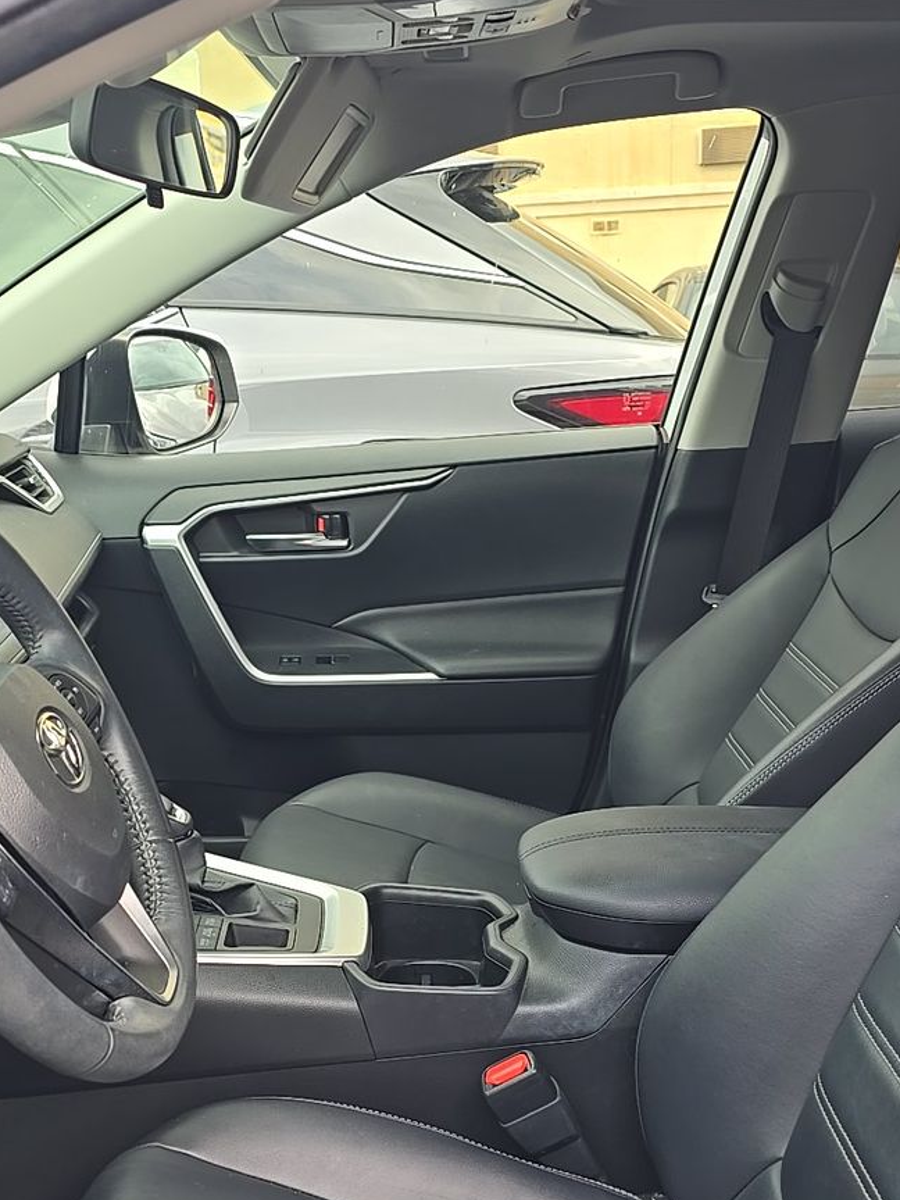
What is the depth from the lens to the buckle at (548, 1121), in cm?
116.5
